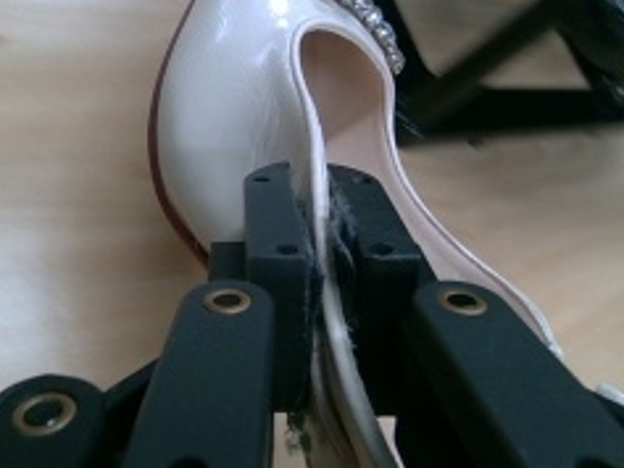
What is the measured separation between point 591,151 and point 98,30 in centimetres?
32.5

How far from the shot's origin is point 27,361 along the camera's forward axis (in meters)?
0.15

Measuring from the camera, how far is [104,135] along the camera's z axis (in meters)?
0.19

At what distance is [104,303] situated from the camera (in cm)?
17.1

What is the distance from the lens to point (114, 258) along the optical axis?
0.18m

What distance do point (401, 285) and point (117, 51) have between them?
0.555 ft

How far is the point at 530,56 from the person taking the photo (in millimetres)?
395

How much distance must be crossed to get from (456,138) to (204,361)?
26.2 cm

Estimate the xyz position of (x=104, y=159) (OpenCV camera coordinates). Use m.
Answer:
(-0.071, -0.026, 0.188)

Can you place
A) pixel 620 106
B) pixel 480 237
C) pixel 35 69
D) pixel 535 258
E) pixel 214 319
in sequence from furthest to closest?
1. pixel 620 106
2. pixel 535 258
3. pixel 480 237
4. pixel 35 69
5. pixel 214 319

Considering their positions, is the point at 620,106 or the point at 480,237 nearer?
the point at 480,237

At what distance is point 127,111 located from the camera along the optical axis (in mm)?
200

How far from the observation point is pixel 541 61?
15.78 inches

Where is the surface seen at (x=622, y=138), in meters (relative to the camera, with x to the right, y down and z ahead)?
(0.220, -0.069, 0.429)

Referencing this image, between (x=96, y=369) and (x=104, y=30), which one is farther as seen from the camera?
(x=104, y=30)

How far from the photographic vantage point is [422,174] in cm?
28.4

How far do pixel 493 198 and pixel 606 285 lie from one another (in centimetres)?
9.1
